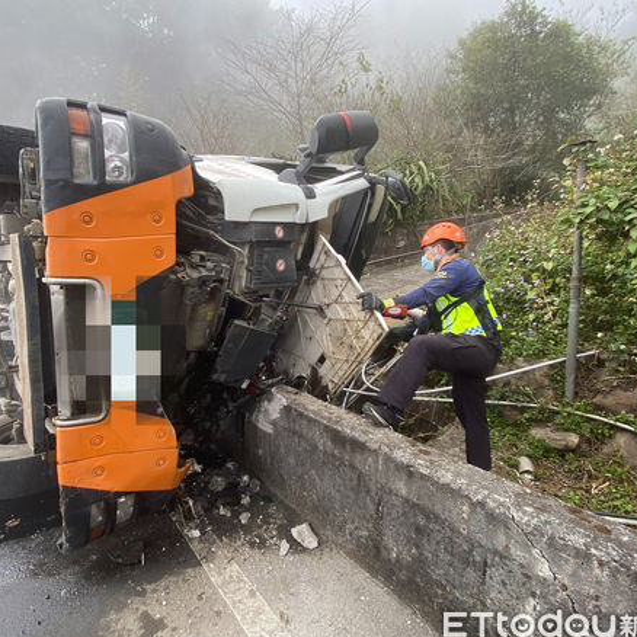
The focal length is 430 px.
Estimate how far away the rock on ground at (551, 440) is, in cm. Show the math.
Edges: (528, 433), (580, 443)
Actual size ~ 33.4 cm
Apparent size = sqrt((580 - 528)**2 + (443 - 433)**2) = 53 px
Depth = focal length * actual size / apparent size = 430 * 33.4 / 53 = 271.0 cm
